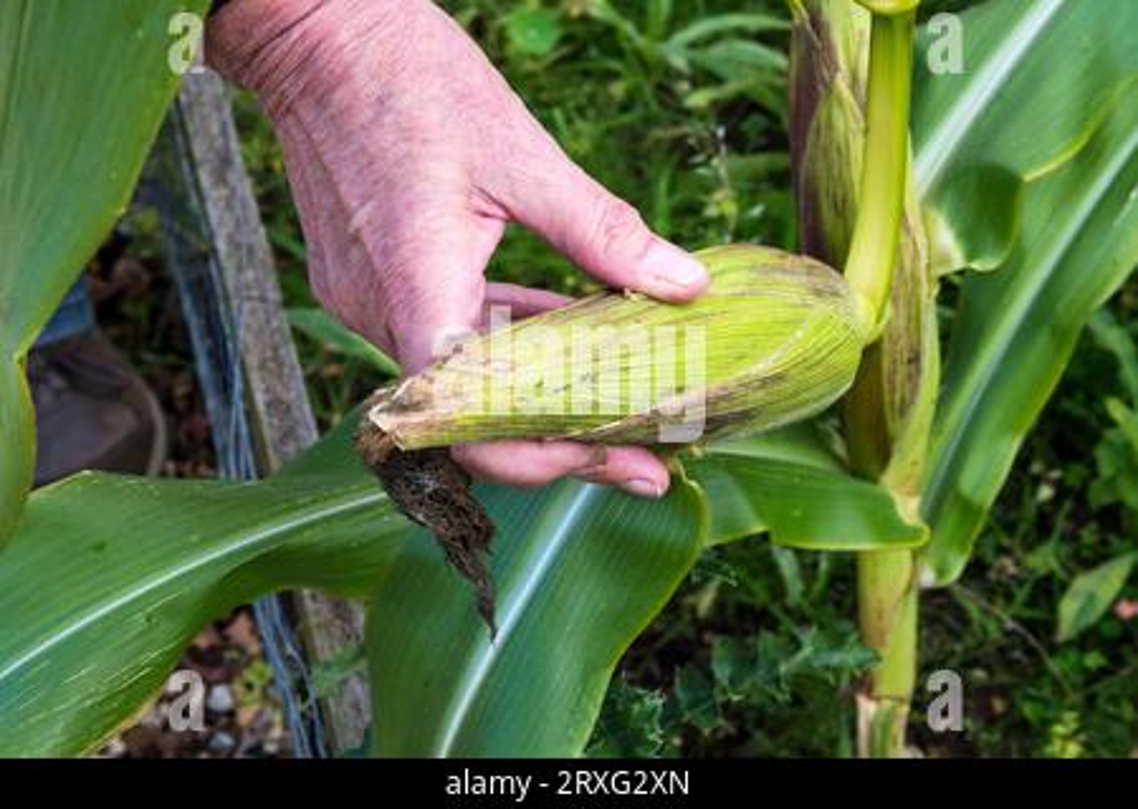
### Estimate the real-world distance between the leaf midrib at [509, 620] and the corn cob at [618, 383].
Approximately 19 centimeters.

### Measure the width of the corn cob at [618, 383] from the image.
Approximately 5 centimeters.

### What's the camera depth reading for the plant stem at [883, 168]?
Approximately 86 centimeters.

